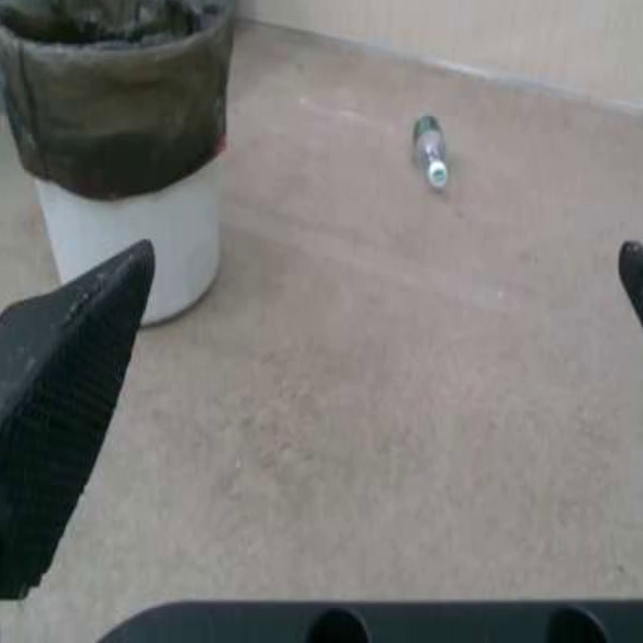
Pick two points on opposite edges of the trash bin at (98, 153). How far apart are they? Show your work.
True size ≈ 20.6 cm
Opposite edges: (20, 161), (223, 143)
Apparent size = √((223 − 20)² + (161 − 143)²) = 204 px
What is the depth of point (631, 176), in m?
1.007
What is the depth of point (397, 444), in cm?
51.0
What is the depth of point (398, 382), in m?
0.573
